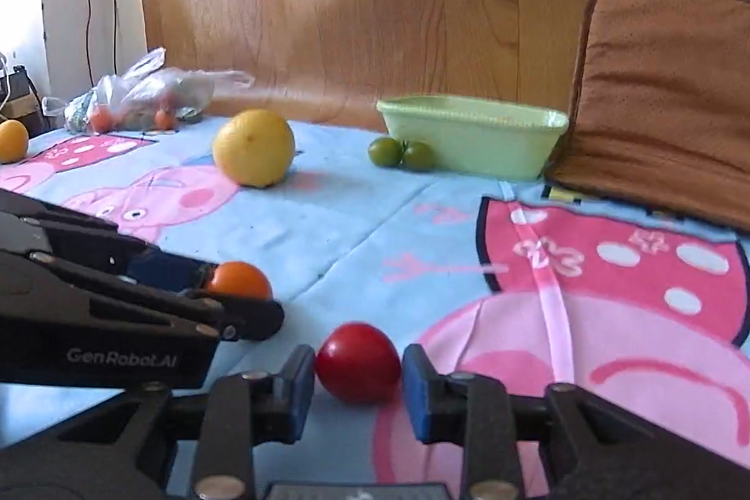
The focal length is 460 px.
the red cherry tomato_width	0.031 meters
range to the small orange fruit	0.490 meters
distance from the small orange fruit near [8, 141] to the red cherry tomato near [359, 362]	0.610 meters
